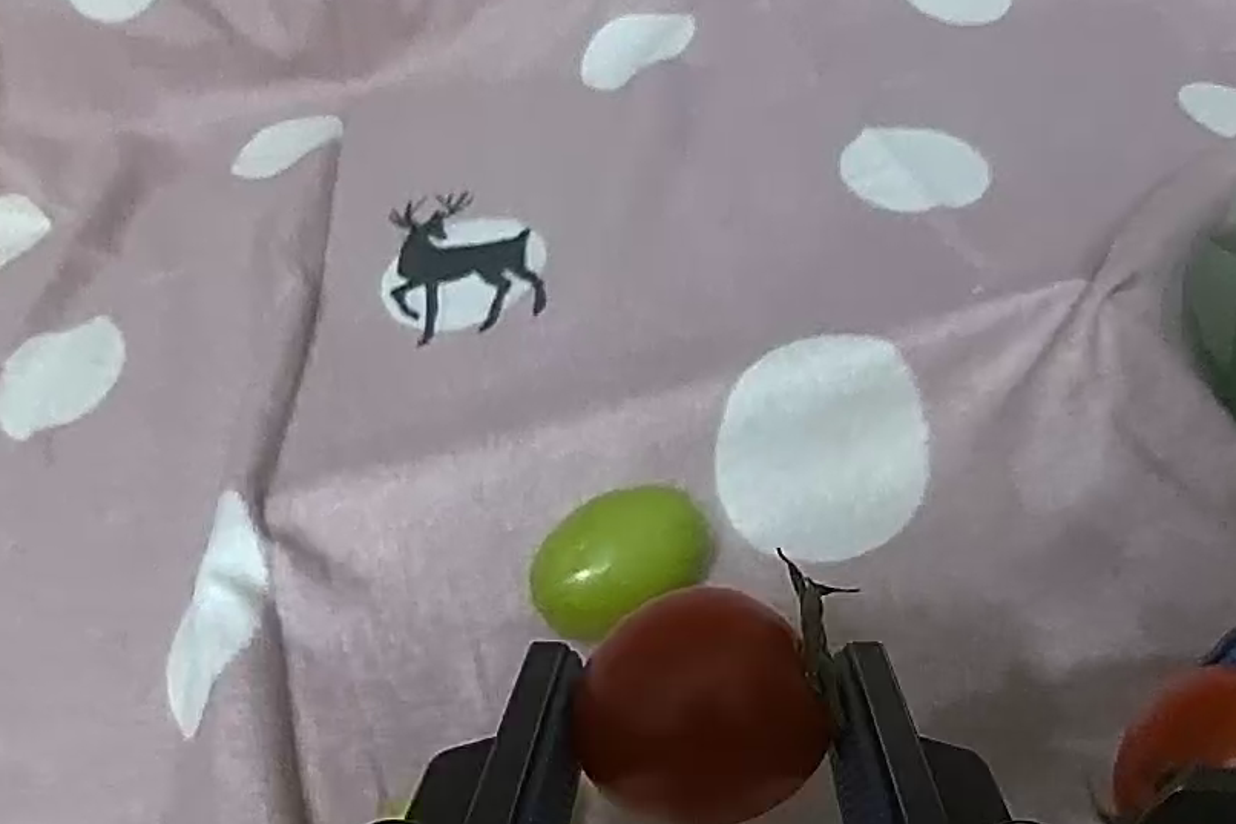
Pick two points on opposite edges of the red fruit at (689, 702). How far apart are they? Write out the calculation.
Physical size ≈ 2.8 cm
Endpoints: (652, 601), (734, 823)
Size in pixels = √((734 − 652)² + (823 − 601)²) = 237 px
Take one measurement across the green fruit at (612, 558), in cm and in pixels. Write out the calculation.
Physical size ≈ 5.0 cm
Endpoints: (534, 603), (699, 509)
Size in pixels = √((699 − 534)² + (603 − 509)²) = 190 px
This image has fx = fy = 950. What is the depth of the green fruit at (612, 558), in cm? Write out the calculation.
Depth = focal length × physical size / size in pixels = 950 × 5.0 / 190 = 25.0 cm
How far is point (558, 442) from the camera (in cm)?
26.5
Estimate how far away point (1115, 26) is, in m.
0.496
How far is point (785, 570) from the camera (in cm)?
26.3
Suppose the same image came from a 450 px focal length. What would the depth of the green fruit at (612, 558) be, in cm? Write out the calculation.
Depth = focal length × physical size / size in pixels = 450 × 5.0 / 190 = 11.8 cm
